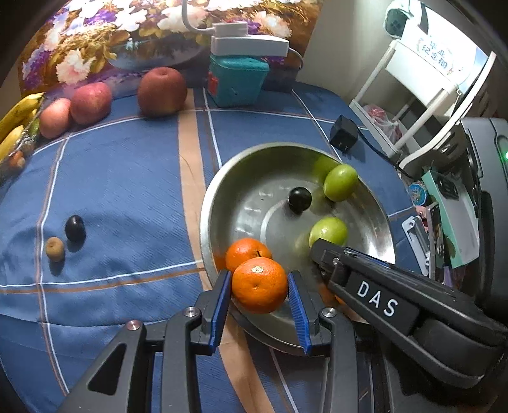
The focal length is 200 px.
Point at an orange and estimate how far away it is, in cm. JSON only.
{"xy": [260, 280], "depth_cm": 10.8}
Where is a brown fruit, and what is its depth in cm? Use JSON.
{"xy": [163, 88], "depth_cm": 19.0}
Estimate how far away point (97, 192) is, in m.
0.162
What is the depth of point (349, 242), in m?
0.229
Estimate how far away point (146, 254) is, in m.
0.158
